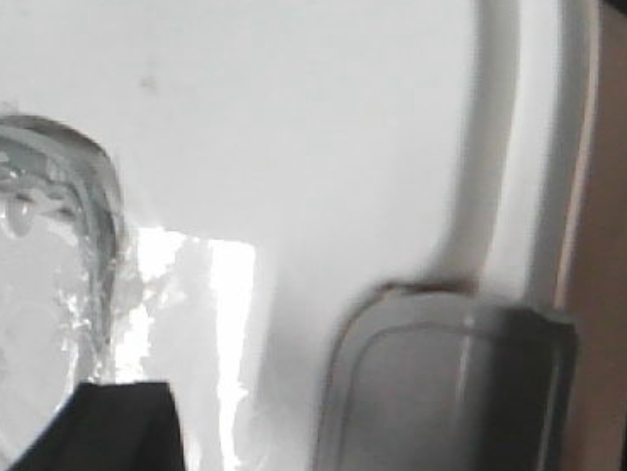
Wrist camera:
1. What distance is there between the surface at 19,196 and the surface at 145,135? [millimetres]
68
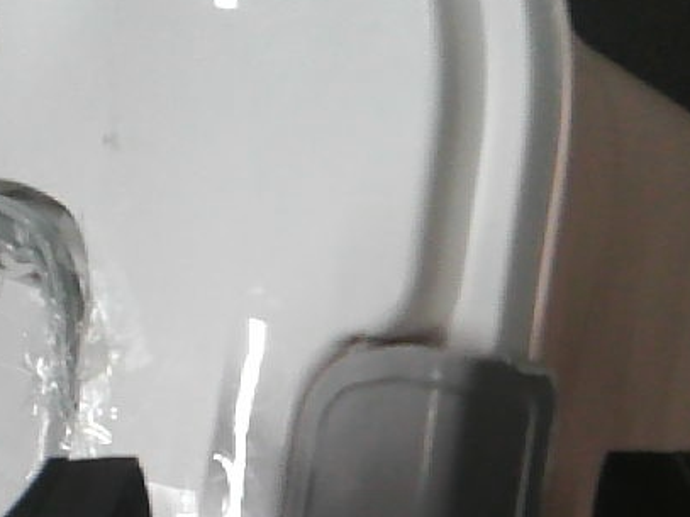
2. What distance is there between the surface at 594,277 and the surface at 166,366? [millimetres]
76
